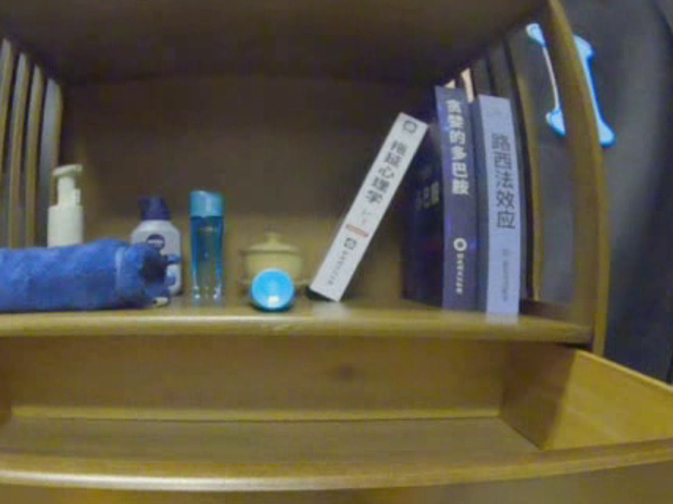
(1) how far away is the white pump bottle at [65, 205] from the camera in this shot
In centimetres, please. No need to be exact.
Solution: I'd estimate 55 cm.
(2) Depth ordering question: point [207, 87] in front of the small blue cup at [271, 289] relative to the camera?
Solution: no
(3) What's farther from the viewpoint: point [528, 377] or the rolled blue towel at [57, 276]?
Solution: I'd go with point [528, 377].
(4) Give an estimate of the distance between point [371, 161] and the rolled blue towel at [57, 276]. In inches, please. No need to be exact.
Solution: I'd say 19 in.
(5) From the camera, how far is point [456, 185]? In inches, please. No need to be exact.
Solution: Maybe 20 in.
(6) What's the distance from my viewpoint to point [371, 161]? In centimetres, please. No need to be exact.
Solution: Depth: 74 cm.
